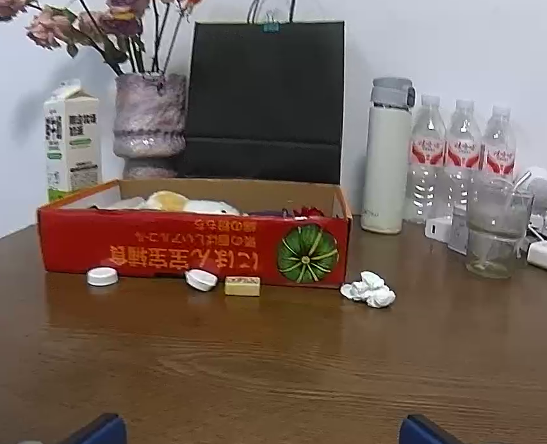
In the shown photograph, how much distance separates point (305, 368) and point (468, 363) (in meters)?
0.126

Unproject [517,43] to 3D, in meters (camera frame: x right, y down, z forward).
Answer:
(0.432, -0.340, 0.741)

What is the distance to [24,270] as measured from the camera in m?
0.493

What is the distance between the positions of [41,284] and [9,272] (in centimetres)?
7.1

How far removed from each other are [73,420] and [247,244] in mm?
251

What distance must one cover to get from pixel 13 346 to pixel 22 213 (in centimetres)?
79.1

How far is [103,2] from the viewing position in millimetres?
861

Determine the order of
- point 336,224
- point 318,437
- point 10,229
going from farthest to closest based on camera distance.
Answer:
point 10,229, point 336,224, point 318,437

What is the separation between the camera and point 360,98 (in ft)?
2.691

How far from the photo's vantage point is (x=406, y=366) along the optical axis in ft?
1.045

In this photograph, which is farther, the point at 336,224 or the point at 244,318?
the point at 336,224

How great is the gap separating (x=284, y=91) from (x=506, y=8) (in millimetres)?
443

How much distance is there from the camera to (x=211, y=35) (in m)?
0.746

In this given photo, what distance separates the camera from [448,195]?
2.583 ft

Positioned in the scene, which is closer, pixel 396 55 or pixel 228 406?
pixel 228 406

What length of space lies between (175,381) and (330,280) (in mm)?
212

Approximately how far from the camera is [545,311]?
0.433 meters

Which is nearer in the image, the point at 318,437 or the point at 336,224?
the point at 318,437

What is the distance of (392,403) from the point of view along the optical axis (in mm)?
275

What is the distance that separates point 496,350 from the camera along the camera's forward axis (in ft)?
1.145

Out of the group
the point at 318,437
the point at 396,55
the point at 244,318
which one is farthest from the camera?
the point at 396,55

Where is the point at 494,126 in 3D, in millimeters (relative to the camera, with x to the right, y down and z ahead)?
(381, -179, 762)

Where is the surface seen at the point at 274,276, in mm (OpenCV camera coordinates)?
(1, 53, 462)
